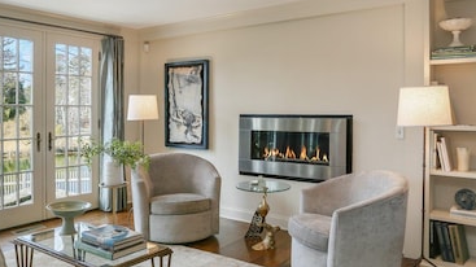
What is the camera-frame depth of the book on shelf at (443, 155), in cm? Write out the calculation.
Edge pixels: (438, 134), (446, 172)
Physical size across the view ≈ 30.7 cm
Size in the image = √((446 - 438)² + (172 - 134)²) = 39 px
Focal length ≈ 410 px
Distance from the camera = focal length · physical size / size in the image = 410 · 30.7 / 39 = 322.7 cm
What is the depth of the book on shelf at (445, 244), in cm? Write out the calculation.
Edge pixels: (440, 222), (448, 262)
Physical size across the view ≈ 32.3 cm
Size in the image = √((448 - 440)² + (262 - 222)²) = 41 px
Distance from the camera = focal length · physical size / size in the image = 410 · 32.3 / 41 = 323.0 cm
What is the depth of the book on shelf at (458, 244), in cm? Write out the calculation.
Edge pixels: (455, 223), (462, 264)
Physical size across the view ≈ 32.7 cm
Size in the image = √((462 - 455)² + (264 - 223)²) = 42 px
Distance from the camera = focal length · physical size / size in the image = 410 · 32.7 / 42 = 319.2 cm
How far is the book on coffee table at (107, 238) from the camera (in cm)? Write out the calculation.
Edge pixels: (79, 237), (143, 237)
Physical size across the view ≈ 37.7 cm
Size in the image = 143 - 79 = 64 px
Distance from the camera = focal length · physical size / size in the image = 410 · 37.7 / 64 = 241.5 cm
